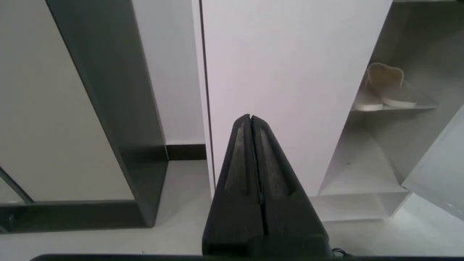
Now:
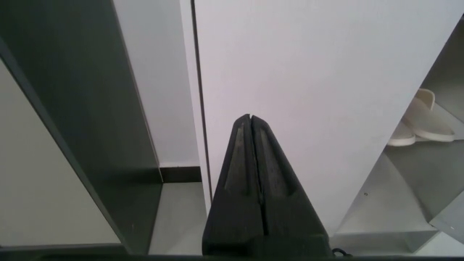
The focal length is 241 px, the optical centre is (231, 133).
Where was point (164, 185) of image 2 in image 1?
[170, 162]
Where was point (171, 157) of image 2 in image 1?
[177, 135]
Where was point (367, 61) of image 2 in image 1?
[328, 31]
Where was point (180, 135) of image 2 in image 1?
[184, 115]
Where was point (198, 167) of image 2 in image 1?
[202, 145]
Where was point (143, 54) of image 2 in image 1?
[154, 40]
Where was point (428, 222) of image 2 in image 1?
[400, 184]
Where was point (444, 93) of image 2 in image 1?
[410, 71]
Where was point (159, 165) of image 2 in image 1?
[166, 143]
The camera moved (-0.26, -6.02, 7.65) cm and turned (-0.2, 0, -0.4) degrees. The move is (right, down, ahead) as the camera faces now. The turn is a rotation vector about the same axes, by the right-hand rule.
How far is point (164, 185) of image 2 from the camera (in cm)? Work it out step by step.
Same point in image 1: (170, 162)
Lens distortion: small
Corrected for the turn = (170, 162) rotated by (0.2, 0, 0.4) degrees = (170, 161)
Disparity in y = 161 - 185 = -24 px
Pixels from centre = 161 - 133 = 28 px
Depth = (focal length × move down - pixels from centre × move ahead) / disparity = (241 × (-6.02) - 28 × 7.65) / (-24) = (-1450.82 - 214.2) / (-24) = -1665.02 / (-24) = 69.4 cm
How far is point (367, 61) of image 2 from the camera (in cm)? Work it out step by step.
Same point in image 1: (328, 31)
Lens distortion: small
Corrected for the turn = (328, 31) rotated by (0.2, 0, 0.4) degrees = (329, 31)
Disparity in x = 329 - 367 = -38 px
Pixels from centre = 329 - 231 = 98 px
Depth = (focal length × move right - pixels from centre × move ahead) / disparity = (241 × (-0.26) - 98 × 7.65) / (-38) = (-62.66 - 749.7) / (-38) = -812.36 / (-38) = 21.4 cm
